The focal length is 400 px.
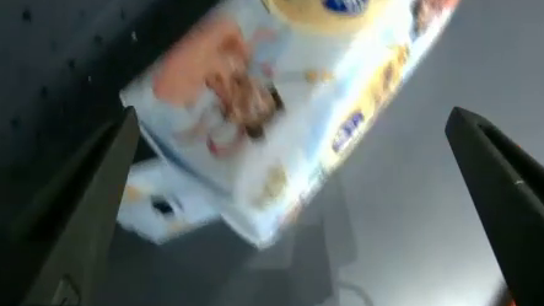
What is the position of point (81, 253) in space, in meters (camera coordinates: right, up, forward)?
(-0.041, -0.022, 0.087)

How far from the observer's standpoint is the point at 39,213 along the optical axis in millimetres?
84

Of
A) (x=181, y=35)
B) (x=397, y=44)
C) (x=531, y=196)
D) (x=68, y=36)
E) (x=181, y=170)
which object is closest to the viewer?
(x=531, y=196)

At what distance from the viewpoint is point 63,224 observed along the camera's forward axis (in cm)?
8.3

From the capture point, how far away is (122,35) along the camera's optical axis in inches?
11.37

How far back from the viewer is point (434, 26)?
0.243 meters

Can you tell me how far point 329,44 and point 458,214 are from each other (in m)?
0.138

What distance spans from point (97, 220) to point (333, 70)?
114 mm

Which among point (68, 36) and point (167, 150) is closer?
point (167, 150)

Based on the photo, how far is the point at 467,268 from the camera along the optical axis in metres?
0.234

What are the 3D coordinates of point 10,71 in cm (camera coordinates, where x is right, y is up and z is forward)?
(-15.7, 4.9, 23.6)

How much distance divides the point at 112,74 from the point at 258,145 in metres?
0.188

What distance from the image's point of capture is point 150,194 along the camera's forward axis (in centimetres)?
19.5

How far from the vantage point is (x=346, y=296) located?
23.6cm

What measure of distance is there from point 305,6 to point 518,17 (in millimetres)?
200

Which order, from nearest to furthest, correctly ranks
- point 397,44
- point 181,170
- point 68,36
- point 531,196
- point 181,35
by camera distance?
point 531,196, point 181,170, point 397,44, point 68,36, point 181,35

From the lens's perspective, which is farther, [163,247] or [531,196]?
[163,247]

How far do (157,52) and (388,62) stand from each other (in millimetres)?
195

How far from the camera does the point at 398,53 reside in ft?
0.696

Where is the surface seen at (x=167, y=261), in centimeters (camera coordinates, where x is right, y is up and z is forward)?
(-6.6, -6.8, 25.6)

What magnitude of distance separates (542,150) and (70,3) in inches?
12.05

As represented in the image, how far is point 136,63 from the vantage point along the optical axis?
12.30 inches

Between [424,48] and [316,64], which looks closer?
[316,64]
